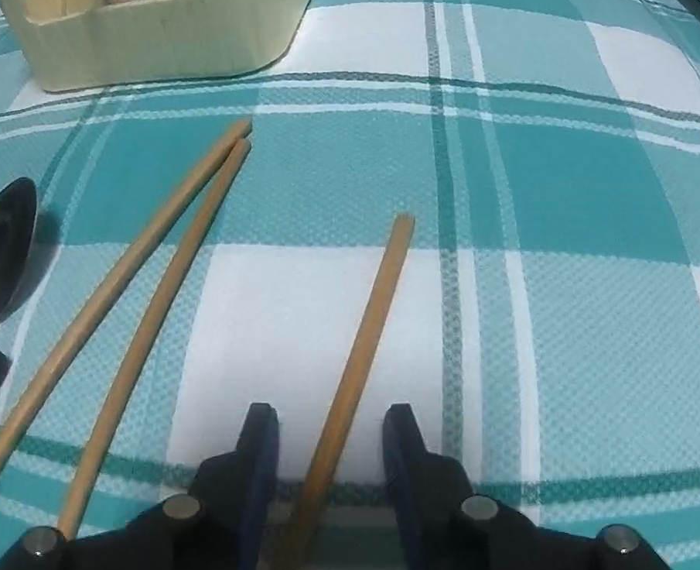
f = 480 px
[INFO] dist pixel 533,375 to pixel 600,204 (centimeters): 7.8
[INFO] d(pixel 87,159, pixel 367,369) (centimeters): 15.5
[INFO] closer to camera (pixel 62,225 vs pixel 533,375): pixel 533,375
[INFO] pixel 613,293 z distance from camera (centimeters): 14.3
